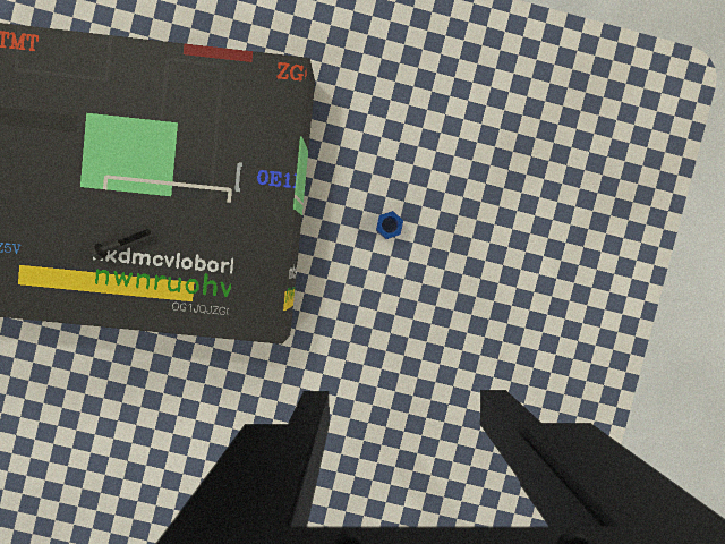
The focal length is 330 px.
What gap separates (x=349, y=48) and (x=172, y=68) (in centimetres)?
8.8

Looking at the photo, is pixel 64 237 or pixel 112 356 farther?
pixel 112 356

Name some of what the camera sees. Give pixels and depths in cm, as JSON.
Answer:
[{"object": "nut", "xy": [395, 219], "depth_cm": 17.4}, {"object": "box", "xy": [156, 170], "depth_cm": 15.6}, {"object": "bolt", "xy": [103, 251], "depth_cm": 15.2}]

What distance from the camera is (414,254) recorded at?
0.594ft

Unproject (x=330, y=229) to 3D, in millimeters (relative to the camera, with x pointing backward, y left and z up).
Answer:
(-180, 17, 23)

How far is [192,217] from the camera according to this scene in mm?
157

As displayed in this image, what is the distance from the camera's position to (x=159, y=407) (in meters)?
0.181

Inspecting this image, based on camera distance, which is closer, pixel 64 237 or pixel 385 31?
pixel 64 237

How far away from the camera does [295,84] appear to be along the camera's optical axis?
6.17 inches

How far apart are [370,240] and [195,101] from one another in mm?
107

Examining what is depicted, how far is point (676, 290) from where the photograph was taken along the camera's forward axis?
18.4cm

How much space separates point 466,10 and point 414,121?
0.065 m

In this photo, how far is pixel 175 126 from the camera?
0.156 meters

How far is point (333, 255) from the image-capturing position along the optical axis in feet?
0.592

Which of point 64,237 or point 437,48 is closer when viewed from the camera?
point 64,237

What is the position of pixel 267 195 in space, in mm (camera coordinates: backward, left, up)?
(-158, 45, 36)

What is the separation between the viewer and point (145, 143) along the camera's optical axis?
15.6 centimetres

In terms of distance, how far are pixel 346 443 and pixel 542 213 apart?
16.5 cm
